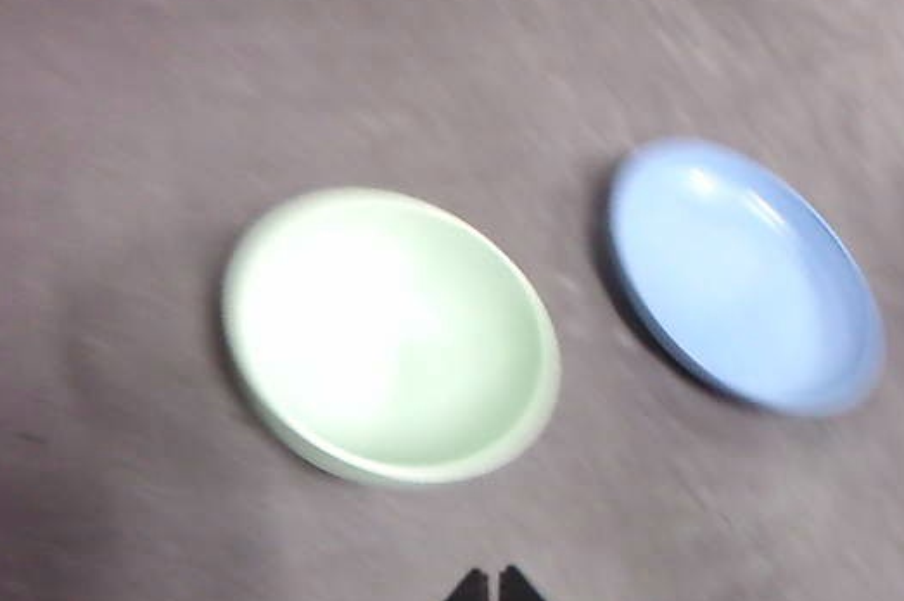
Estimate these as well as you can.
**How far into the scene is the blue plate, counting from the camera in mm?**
Somewhere near 521 mm.

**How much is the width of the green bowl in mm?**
Just about 145 mm.

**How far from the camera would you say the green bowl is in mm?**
Estimated at 382 mm.

